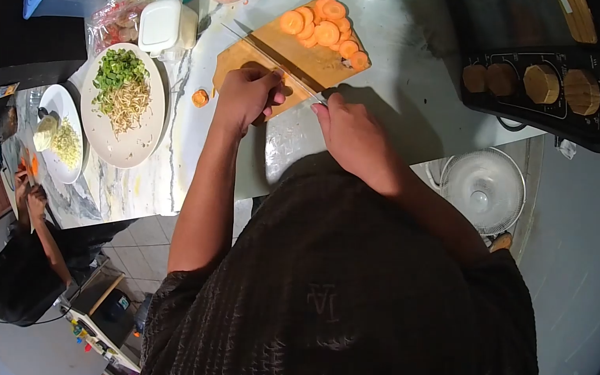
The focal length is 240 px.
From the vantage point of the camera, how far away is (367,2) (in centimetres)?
28.9

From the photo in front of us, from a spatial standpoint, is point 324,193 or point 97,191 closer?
point 324,193

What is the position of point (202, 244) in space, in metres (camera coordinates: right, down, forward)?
(-0.121, 0.072, 0.279)

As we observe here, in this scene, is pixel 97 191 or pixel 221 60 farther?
pixel 97 191

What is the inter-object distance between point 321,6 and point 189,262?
1.306ft

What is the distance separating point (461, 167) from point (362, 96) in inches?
42.89

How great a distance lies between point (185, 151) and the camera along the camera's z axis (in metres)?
0.403

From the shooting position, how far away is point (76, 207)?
1.611 feet

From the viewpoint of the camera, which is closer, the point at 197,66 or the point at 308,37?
the point at 308,37

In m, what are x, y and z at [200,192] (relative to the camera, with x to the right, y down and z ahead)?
(-0.122, 0.007, 0.282)

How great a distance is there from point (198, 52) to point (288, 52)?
0.154 metres

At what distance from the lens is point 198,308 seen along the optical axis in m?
0.207

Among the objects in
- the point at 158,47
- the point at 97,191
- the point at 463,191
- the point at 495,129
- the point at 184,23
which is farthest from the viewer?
the point at 463,191

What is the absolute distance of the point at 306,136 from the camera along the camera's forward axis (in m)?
0.386

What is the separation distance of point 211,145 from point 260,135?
0.124 metres

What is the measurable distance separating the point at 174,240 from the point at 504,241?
1876mm

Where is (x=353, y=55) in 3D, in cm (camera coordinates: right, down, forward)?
(8.0, -19.0, 30.8)

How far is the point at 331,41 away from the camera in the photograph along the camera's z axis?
0.295m

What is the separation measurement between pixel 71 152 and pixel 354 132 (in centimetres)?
62.9

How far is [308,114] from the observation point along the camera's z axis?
0.373 metres

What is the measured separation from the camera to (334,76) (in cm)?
33.2

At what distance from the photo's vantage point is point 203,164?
0.919 feet

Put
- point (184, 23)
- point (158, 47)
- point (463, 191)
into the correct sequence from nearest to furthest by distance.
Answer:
point (158, 47) < point (184, 23) < point (463, 191)
